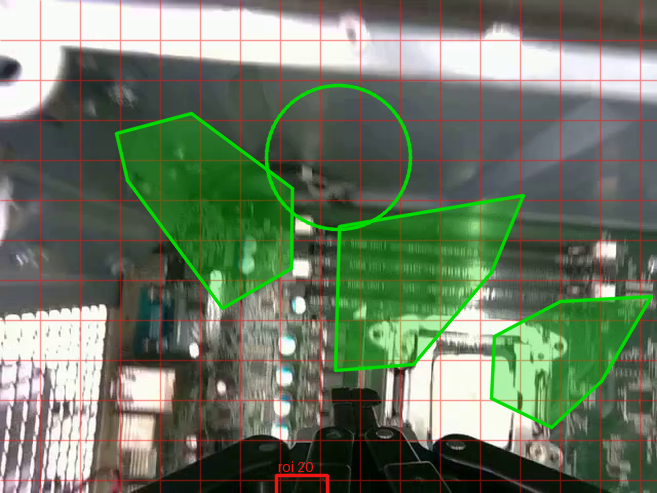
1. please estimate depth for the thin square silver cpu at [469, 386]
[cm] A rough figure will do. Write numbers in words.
twenty centimetres
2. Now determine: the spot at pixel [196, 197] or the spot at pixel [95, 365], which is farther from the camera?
the spot at pixel [196, 197]
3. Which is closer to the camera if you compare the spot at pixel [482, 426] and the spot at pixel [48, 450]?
the spot at pixel [48, 450]
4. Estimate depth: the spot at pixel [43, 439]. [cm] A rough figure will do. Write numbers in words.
thirteen centimetres
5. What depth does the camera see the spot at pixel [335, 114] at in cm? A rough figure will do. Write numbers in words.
eleven centimetres
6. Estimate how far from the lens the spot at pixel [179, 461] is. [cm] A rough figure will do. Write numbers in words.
nineteen centimetres
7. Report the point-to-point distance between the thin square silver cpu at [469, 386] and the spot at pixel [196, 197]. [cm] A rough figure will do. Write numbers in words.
sixteen centimetres
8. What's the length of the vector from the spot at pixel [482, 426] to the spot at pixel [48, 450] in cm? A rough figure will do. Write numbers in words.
eighteen centimetres
